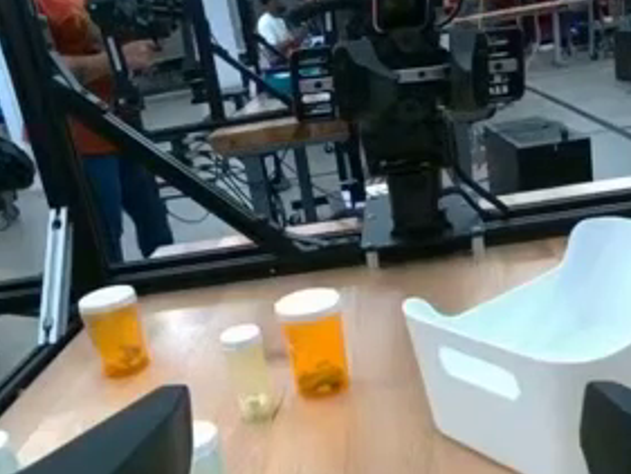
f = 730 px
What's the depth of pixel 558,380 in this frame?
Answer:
332mm.
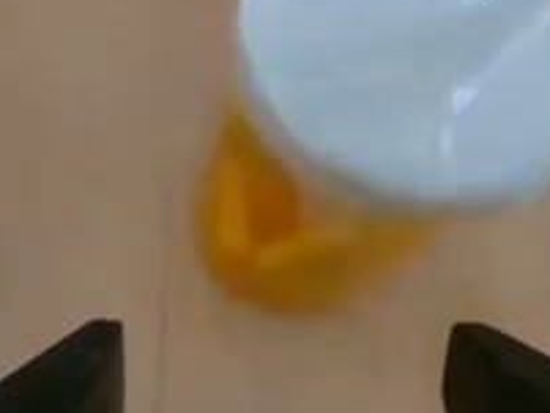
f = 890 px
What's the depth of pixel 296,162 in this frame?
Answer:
106mm.
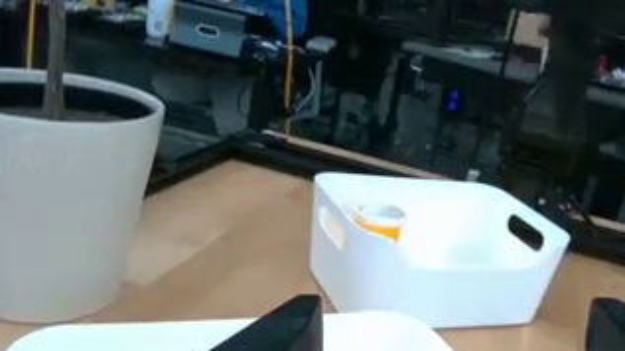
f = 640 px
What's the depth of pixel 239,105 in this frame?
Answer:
2318mm.
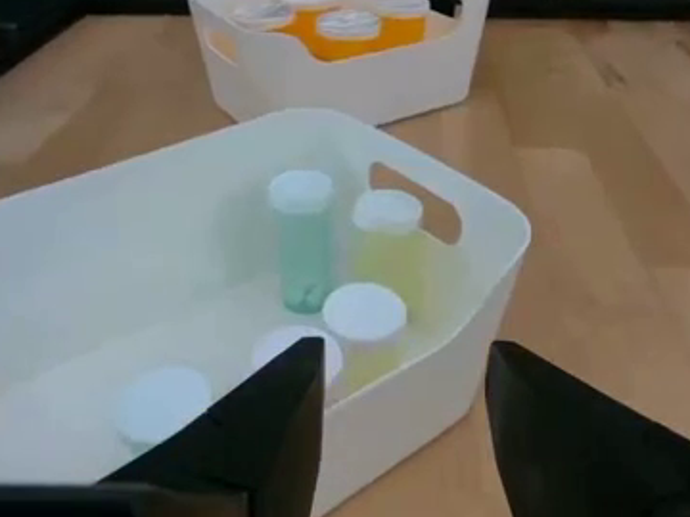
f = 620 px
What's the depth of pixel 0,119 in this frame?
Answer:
480mm.
